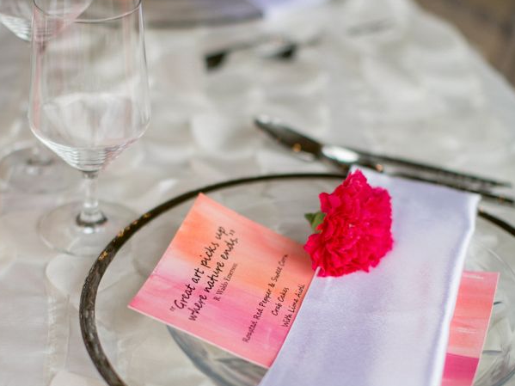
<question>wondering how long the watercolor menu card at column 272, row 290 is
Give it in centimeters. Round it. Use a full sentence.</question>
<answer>Lengthwise, the watercolor menu card at column 272, row 290 comes in at around 19 centimeters.</answer>
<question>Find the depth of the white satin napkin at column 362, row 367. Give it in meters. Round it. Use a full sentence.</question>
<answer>The camera is separated from the white satin napkin at column 362, row 367 by 0.63 meters.</answer>
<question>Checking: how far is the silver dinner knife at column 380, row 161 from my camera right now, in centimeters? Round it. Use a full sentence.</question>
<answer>The distance from the camera to the silver dinner knife at column 380, row 161 is 83 centimeters.</answer>
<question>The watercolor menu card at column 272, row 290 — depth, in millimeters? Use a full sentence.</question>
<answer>The range from the camera to the watercolor menu card at column 272, row 290 is 685 millimeters.</answer>
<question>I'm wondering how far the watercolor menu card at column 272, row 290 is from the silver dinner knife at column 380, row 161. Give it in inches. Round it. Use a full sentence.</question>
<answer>Measured in 3D, the distance from the silver dinner knife at column 380, row 161 to the watercolor menu card at column 272, row 290 is 7 inches.</answer>
